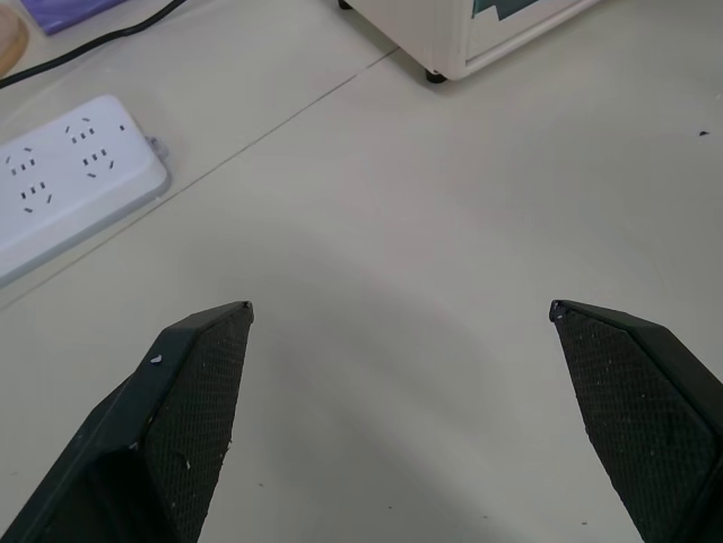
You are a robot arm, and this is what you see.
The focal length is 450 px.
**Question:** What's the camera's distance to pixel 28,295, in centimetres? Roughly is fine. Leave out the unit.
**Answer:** 27

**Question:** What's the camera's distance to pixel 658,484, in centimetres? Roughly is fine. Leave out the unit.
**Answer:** 7

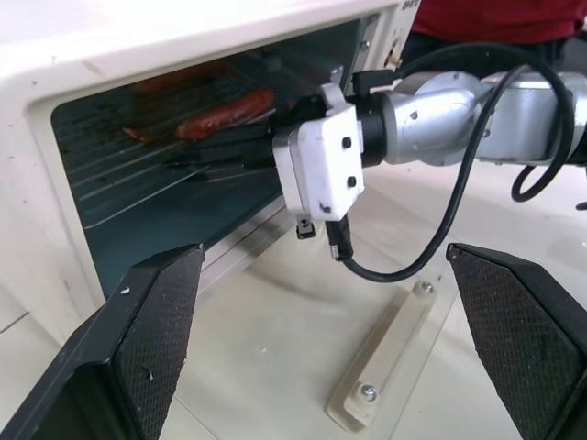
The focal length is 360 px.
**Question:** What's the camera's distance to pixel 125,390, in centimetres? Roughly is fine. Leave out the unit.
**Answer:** 6

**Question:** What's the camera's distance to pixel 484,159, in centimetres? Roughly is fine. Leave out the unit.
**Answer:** 23

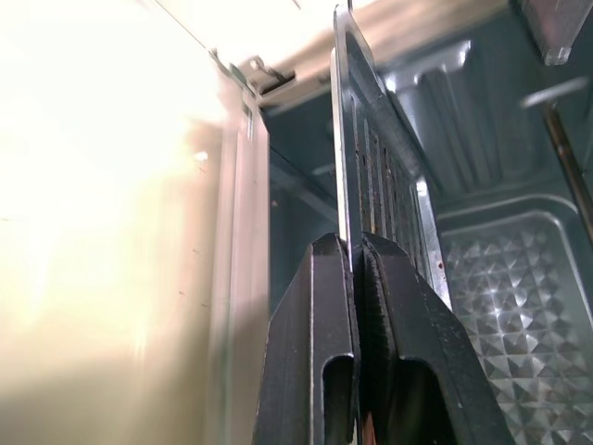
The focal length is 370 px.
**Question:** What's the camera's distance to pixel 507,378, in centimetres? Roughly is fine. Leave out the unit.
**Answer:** 28

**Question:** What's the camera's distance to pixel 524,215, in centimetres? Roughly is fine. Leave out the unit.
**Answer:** 30

